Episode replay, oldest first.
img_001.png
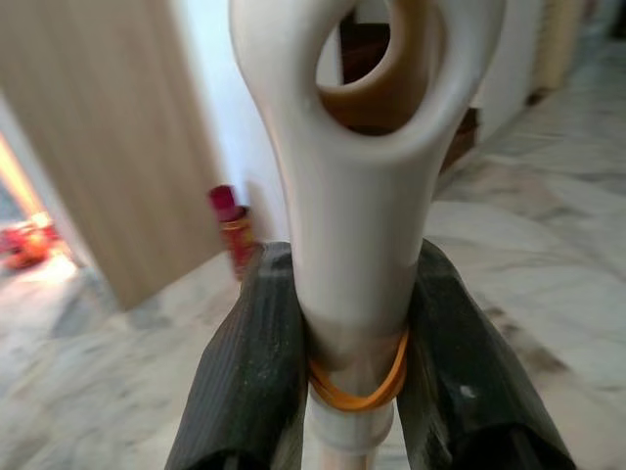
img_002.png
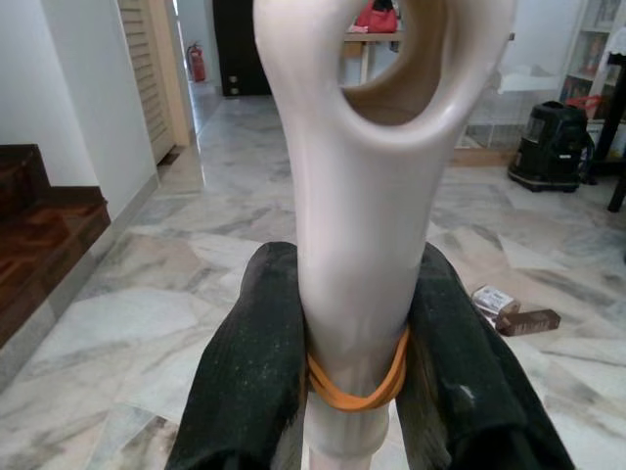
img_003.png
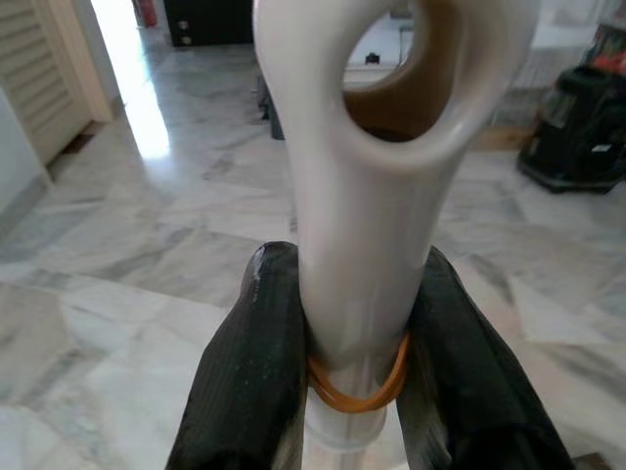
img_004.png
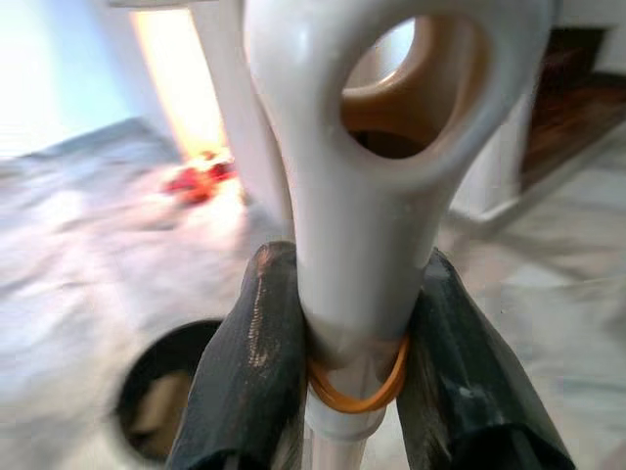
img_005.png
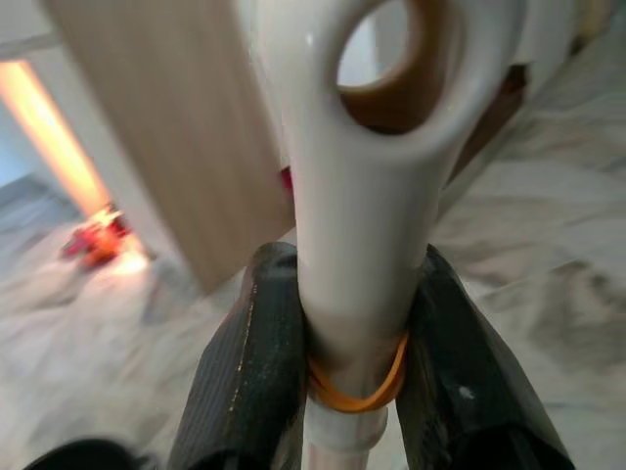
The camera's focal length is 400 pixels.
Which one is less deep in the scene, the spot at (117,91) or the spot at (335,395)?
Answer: spot at (335,395)
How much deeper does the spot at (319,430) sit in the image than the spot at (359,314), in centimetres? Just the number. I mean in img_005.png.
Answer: 2.6
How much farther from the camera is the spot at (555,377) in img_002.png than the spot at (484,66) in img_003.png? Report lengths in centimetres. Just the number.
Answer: 95.7
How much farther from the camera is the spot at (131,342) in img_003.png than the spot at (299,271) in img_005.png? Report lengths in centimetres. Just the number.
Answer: 90.2
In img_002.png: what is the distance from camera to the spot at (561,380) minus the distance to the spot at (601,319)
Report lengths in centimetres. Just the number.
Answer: -19.0
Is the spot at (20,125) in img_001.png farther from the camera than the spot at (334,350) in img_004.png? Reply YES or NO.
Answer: YES
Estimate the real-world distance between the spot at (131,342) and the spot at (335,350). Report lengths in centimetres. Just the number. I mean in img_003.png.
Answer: 104.1
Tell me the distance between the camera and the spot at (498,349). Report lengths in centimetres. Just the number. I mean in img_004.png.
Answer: 6.2
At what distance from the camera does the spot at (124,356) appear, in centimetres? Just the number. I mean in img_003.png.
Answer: 93.8
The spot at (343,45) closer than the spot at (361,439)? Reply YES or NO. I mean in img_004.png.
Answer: YES
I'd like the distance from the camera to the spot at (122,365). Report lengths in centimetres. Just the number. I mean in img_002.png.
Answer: 106.8
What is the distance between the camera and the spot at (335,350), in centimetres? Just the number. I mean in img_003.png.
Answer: 6.9
